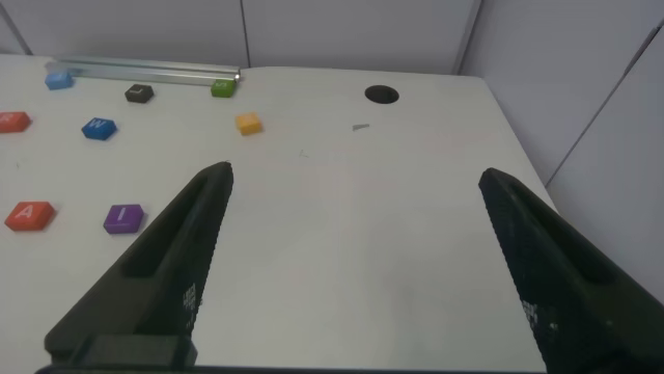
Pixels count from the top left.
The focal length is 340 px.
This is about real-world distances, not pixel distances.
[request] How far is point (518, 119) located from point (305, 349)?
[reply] 47.8 centimeters
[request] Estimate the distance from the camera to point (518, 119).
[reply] 53.7 centimeters
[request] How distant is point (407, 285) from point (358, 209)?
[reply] 10.7 centimeters
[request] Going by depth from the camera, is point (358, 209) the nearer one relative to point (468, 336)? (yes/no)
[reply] no
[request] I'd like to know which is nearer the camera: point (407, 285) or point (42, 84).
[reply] point (407, 285)
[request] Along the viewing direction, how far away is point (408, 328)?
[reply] 30.8 centimeters
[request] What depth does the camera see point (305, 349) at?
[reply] 29.1 centimeters
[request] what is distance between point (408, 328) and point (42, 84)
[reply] 68.3 centimeters
